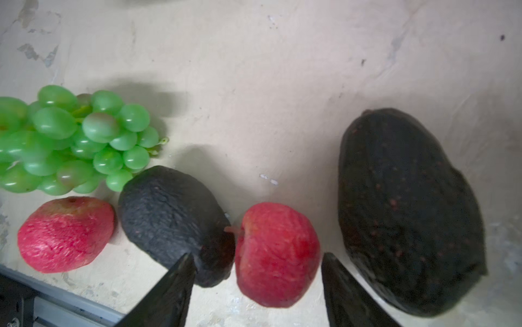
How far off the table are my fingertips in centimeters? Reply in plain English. The fingertips are 5 cm off the table.
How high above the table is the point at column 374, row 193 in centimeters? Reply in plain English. Measured up from the table, the point at column 374, row 193 is at 5 cm.
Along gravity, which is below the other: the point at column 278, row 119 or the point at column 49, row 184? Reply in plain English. Of the point at column 278, row 119 and the point at column 49, row 184, the point at column 278, row 119 is lower.
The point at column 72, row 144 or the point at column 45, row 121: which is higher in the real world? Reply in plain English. The one that's higher is the point at column 45, row 121.
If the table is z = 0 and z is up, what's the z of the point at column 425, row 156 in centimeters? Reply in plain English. Relative to the table, the height of the point at column 425, row 156 is 5 cm.
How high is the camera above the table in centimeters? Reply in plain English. The camera is 14 cm above the table.
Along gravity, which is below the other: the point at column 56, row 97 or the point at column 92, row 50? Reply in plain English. Of the point at column 56, row 97 and the point at column 92, row 50, the point at column 92, row 50 is lower.
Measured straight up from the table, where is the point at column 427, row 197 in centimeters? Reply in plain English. Measured up from the table, the point at column 427, row 197 is at 6 cm.
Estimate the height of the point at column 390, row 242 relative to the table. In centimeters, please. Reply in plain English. Measured up from the table, the point at column 390, row 242 is at 6 cm.
